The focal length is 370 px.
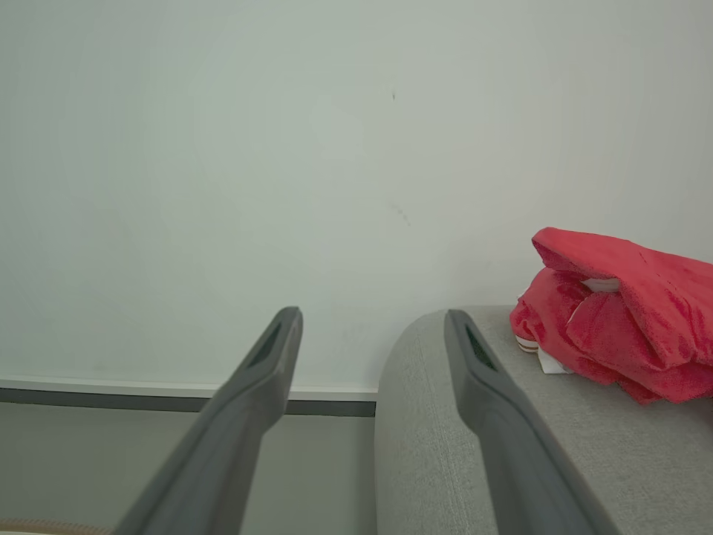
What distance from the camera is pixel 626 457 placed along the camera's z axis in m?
0.23

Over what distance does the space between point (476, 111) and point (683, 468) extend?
472 mm

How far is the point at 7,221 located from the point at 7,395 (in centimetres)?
38.8

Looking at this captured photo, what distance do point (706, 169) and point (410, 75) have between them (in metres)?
0.49

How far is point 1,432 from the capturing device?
2.178ft

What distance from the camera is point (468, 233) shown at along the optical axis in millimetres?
584

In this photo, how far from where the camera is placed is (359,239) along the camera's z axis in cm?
59.4

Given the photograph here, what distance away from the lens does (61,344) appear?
681mm

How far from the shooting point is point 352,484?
592 millimetres

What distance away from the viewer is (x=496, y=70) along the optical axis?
49.8 cm

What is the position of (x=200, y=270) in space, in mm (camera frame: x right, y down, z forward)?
(-262, 5, 620)

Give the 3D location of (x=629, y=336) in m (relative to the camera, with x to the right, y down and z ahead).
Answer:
(0.207, 0.051, 0.255)

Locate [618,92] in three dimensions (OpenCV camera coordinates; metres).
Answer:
(0.372, -0.251, 0.500)

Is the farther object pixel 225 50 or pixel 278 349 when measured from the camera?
pixel 225 50

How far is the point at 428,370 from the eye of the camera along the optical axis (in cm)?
37.7

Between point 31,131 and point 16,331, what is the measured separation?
378 mm

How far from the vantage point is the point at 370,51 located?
0.50 metres

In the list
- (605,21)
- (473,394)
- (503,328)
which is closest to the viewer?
(473,394)

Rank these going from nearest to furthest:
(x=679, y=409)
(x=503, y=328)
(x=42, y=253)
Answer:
(x=679, y=409), (x=503, y=328), (x=42, y=253)

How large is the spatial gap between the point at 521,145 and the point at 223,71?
431 millimetres

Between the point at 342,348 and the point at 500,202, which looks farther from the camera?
the point at 342,348

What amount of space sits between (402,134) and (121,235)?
471mm
